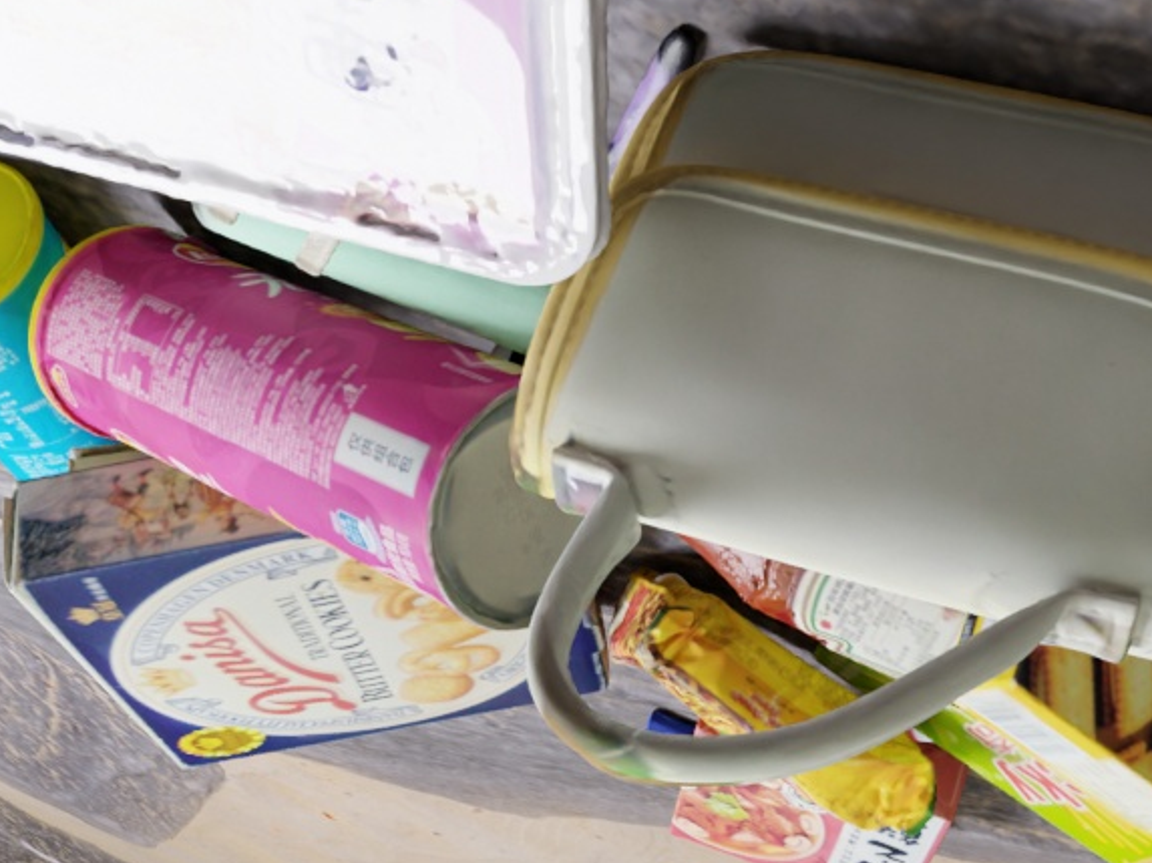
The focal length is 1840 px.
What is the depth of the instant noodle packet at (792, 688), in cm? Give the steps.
Edges: (623, 596), (934, 812)
True span parallel to the image plane ≈ 14.3 cm
Span in pixels = sqrt((934 - 623)^2 + (812 - 596)^2) = 379 px
Distance = focal length * true span / span in pixels = 1840 * 14.3 / 379 = 69.4 cm
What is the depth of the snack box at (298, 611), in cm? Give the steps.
Edges: (14, 489), (490, 711)
True span parallel to the image plane ≈ 19.5 cm
Span in pixels = sqrt((490 - 14)^2 + (711 - 489)^2) = 525 px
Distance = focal length * true span / span in pixels = 1840 * 19.5 / 525 = 68.3 cm
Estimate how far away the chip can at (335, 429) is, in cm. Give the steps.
Edges: (48, 279), (570, 538)
True span parallel to the image plane ≈ 17.2 cm
Span in pixels = sqrt((570 - 48)^2 + (538 - 279)^2) = 583 px
Distance = focal length * true span / span in pixels = 1840 * 17.2 / 583 = 54.3 cm
